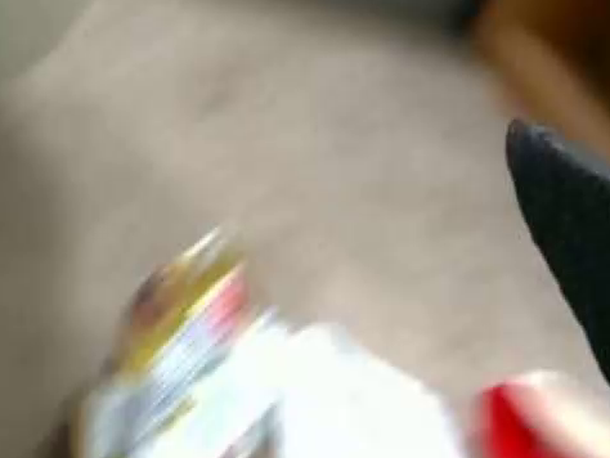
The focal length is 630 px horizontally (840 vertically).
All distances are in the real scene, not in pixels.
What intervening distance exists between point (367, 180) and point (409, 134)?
0.440 feet

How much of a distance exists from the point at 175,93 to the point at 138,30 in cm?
8.3

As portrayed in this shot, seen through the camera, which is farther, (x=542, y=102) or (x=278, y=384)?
(x=542, y=102)

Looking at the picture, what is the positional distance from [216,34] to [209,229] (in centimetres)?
25.1

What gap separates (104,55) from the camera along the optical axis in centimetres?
54.1

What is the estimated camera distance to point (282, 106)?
63.5cm

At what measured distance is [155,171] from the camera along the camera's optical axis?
0.48 m

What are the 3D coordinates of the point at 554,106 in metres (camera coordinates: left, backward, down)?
(-0.361, -0.985, -0.139)

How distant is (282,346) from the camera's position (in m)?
0.41

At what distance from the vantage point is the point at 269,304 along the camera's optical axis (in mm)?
454

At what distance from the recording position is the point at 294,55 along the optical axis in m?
0.72

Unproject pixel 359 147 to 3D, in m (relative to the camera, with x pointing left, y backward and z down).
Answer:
(-0.053, -0.655, -0.064)

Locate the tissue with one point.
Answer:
[350,434]

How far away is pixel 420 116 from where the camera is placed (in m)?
0.78

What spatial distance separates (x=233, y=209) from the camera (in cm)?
49.9

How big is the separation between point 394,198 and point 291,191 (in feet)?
0.40
